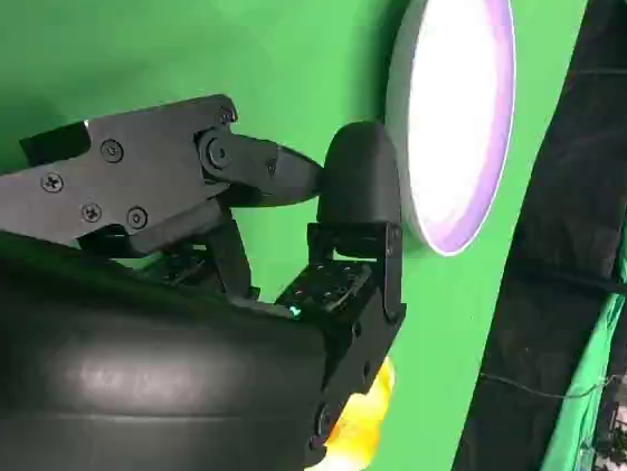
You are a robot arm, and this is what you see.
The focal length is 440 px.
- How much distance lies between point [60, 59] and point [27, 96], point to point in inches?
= 0.5
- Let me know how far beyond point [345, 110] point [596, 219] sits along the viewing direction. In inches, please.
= 28.9
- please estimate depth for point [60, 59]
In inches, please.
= 4.8
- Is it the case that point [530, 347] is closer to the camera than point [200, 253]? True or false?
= False
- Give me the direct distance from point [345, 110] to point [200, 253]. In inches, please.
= 5.0
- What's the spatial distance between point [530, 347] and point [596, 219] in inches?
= 12.8
